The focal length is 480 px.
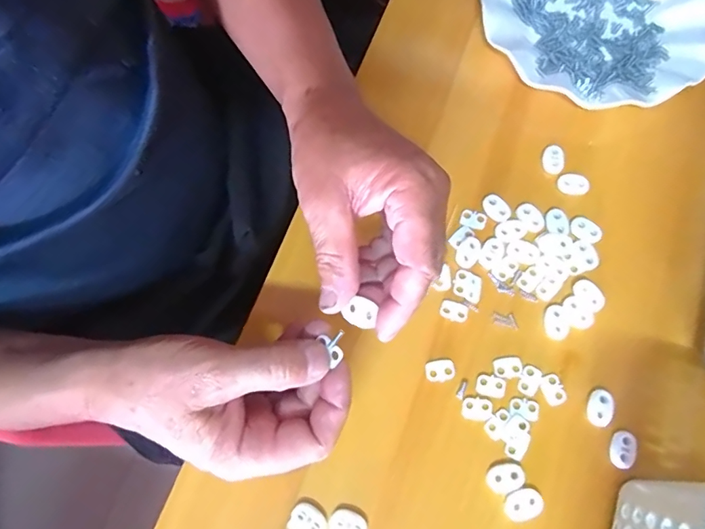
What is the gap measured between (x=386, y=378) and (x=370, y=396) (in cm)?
1.6

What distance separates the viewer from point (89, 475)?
947 millimetres

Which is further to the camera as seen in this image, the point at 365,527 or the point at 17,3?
the point at 365,527

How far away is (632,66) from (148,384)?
1.335 feet

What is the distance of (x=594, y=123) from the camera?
1.276 feet

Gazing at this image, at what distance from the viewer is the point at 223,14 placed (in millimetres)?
339

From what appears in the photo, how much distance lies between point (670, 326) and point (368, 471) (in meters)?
0.228

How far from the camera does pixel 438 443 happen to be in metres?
0.305

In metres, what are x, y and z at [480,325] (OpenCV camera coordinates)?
(0.088, 0.042, 0.328)

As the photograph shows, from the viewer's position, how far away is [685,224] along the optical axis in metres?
0.349

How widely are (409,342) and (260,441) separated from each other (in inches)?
4.96

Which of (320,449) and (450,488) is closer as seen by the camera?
(320,449)

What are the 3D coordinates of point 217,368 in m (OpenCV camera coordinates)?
(-0.065, 0.050, 0.231)

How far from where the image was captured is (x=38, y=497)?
2.830ft

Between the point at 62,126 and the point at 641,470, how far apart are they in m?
0.407

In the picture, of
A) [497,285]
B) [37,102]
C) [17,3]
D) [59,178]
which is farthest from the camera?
[497,285]

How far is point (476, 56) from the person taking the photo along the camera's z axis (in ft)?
1.329

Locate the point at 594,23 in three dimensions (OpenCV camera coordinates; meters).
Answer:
(0.202, -0.201, 0.398)

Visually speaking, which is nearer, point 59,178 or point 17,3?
point 17,3

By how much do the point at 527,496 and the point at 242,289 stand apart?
253 mm

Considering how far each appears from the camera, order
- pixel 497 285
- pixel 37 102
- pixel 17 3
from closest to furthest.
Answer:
pixel 17 3
pixel 37 102
pixel 497 285

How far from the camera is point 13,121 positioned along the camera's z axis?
0.225m

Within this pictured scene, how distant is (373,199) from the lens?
246 millimetres
